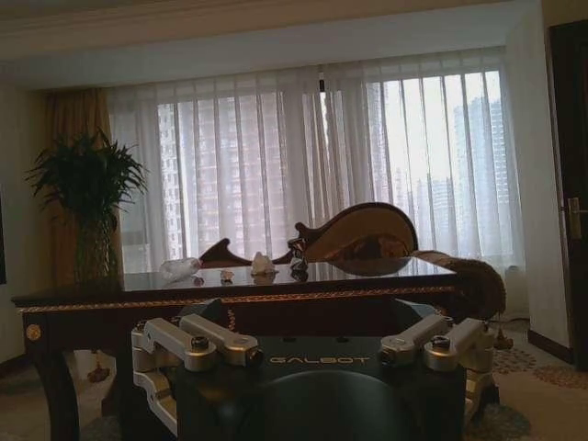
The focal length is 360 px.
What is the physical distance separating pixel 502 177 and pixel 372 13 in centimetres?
177.3

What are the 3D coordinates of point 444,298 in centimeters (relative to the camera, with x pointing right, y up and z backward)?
(36.2, -18.1, -84.7)

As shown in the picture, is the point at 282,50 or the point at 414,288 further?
the point at 282,50

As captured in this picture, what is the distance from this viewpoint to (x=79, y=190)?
2465 mm

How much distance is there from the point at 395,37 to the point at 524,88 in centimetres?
93.1

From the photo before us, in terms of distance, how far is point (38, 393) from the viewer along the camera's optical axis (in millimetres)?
2250

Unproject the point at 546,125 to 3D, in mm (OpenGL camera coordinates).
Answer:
(1556, 587, -2178)

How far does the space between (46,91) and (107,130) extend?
628mm

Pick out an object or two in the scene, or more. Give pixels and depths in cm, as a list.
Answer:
- bottle [180,267]: 108.1 cm

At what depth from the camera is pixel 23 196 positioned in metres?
2.923

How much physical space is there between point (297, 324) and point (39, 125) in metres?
3.329

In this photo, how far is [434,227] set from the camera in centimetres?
307.3

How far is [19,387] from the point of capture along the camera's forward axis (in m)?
2.397

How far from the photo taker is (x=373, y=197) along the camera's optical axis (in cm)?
312.2

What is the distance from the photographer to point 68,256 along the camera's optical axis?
3.132 m

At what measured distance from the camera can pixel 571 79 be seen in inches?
79.73

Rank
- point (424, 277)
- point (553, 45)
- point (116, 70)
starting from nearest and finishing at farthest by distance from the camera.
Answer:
point (424, 277) → point (553, 45) → point (116, 70)

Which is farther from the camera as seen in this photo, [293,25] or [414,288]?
[293,25]
